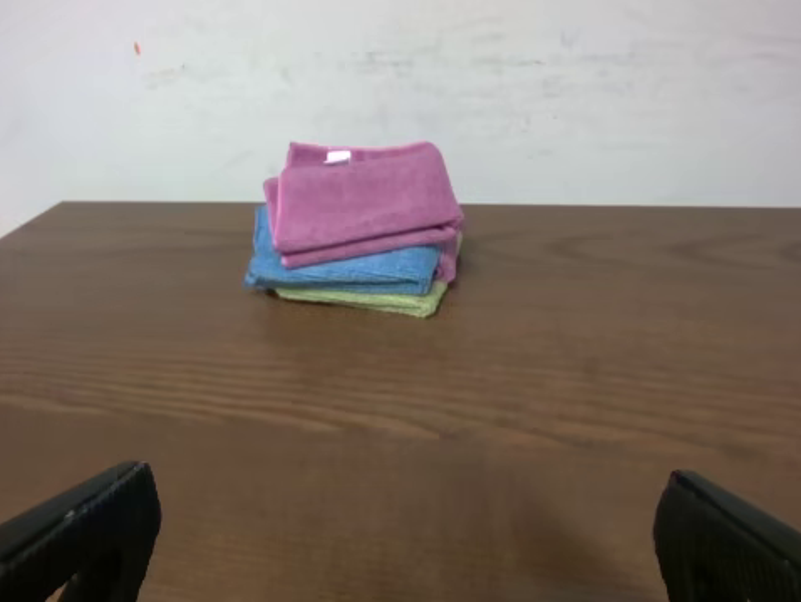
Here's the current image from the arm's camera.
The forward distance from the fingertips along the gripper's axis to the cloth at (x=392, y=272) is 307 millimeters.
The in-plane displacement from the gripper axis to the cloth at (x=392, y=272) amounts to 7 millimeters to the left and 88 millimeters down.
